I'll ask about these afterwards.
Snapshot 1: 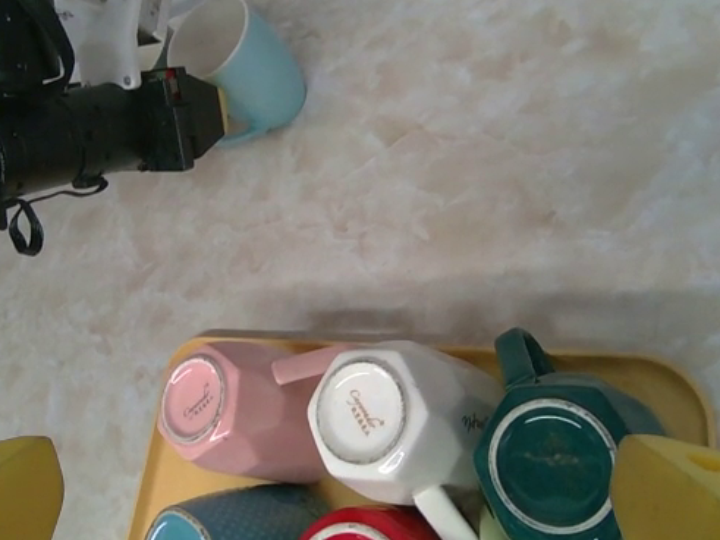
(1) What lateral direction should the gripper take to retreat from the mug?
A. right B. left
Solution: A
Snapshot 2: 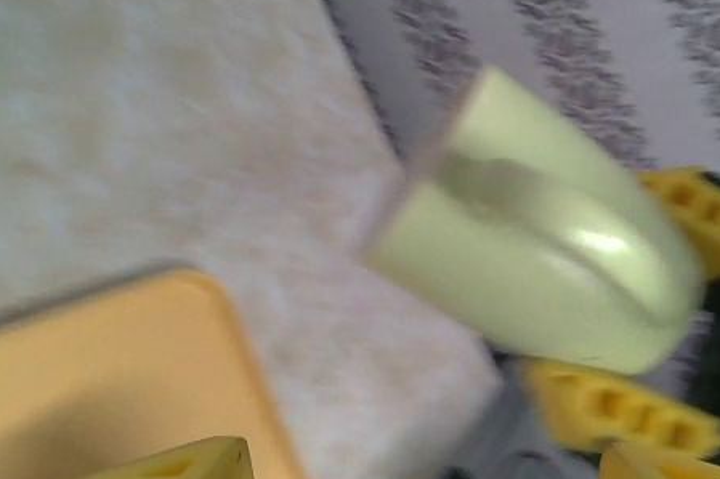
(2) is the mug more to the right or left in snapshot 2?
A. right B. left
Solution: A
